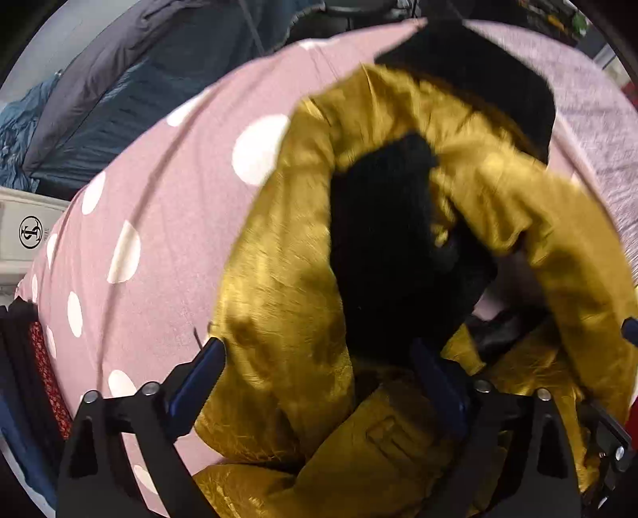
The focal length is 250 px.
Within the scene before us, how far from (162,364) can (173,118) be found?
26.7 cm

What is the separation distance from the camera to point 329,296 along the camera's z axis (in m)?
0.112

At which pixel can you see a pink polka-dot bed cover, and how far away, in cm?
(159,199), 19.3 cm

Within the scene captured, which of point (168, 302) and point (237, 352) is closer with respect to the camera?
point (237, 352)

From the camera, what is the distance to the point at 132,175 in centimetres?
20.2

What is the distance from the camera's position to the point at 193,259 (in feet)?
0.621

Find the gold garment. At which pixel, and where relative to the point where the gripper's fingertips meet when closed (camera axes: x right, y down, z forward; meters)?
[287,311], offset (-0.014, -0.016, -0.022)

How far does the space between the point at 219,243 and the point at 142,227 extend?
0.100 m

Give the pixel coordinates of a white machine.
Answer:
(28, 235)

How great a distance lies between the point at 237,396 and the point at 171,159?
219 millimetres

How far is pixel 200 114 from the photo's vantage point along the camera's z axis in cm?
19.3

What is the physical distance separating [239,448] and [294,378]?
0.071 m

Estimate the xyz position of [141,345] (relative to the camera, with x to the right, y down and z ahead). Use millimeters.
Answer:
(-192, 84, 206)

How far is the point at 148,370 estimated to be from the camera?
0.682ft

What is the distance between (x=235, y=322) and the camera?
11.6 cm

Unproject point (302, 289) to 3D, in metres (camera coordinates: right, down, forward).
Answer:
(-0.007, 0.009, 0.110)

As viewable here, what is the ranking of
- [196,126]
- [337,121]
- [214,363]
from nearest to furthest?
[214,363] < [337,121] < [196,126]

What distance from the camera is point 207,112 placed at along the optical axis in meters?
0.192

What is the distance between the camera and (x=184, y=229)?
189 millimetres

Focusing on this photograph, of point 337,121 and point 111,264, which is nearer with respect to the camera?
point 337,121
